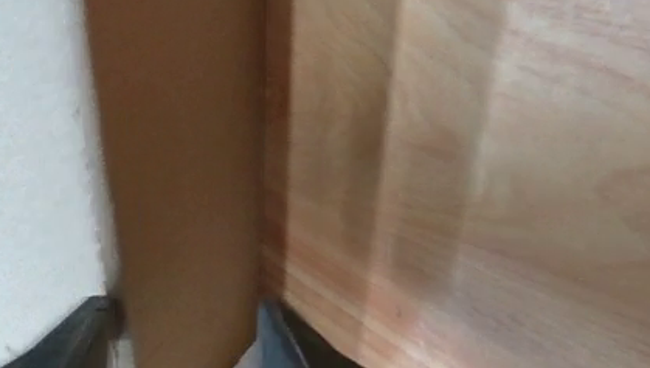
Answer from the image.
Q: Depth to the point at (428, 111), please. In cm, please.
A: Roughly 13.7 cm.
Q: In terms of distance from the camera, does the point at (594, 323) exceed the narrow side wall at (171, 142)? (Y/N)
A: N
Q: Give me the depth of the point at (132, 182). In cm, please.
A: Estimated at 14.2 cm.
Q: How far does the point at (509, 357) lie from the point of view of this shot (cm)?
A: Roughly 14.2 cm.
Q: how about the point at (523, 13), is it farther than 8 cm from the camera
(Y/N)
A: Y
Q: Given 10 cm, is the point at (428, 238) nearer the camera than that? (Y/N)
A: N
